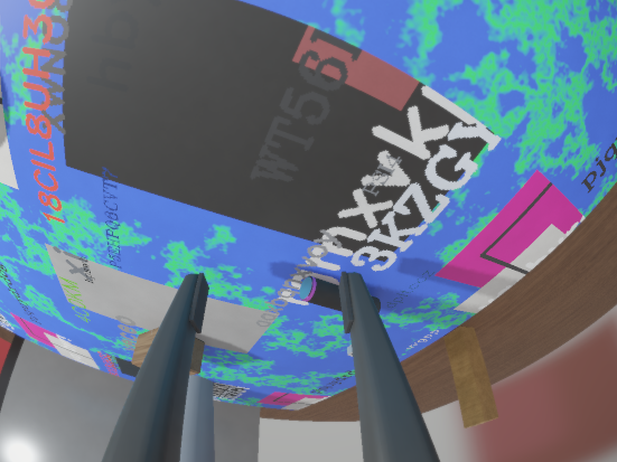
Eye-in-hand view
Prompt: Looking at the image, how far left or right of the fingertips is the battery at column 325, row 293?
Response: right by 2.6 cm

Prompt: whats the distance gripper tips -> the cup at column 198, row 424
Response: 25.7 cm

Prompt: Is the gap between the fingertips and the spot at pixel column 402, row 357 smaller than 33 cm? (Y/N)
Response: Y

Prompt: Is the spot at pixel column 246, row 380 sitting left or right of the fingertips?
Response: left

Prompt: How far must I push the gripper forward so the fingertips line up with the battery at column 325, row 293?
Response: 0.9 cm

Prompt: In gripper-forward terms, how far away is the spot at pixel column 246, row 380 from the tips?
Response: 2.5 cm

